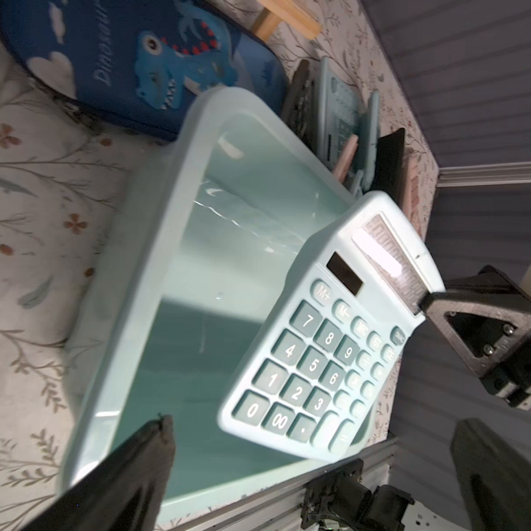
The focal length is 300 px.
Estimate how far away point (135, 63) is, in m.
0.21
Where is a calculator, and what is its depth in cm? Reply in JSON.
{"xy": [326, 340], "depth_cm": 17.0}
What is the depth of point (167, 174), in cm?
14.0
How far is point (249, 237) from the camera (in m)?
0.34
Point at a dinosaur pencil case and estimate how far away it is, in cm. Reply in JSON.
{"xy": [141, 59], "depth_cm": 21.5}
